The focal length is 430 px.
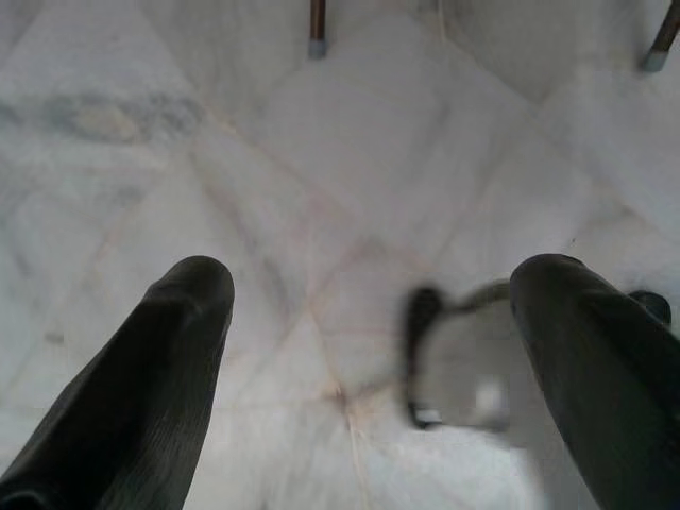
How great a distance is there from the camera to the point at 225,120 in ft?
1.998

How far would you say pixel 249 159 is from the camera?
0.607 m

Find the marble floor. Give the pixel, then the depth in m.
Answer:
(350, 159), 0.596 m

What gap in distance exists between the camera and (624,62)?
22.27 inches

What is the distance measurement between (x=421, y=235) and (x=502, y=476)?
13.47 inches

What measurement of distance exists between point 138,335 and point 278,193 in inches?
21.65

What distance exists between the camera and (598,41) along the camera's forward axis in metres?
0.569

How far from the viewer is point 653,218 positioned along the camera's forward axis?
566 millimetres

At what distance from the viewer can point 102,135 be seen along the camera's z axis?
0.627 m

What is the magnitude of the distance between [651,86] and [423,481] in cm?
61.1

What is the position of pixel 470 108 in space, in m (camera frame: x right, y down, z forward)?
(0.172, -0.199, 0.583)

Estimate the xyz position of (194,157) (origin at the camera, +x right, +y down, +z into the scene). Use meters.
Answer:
(-0.211, -0.140, 0.614)

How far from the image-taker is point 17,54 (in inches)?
25.20

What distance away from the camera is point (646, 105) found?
0.565m

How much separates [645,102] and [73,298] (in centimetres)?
84.4

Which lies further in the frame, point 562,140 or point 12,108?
point 12,108
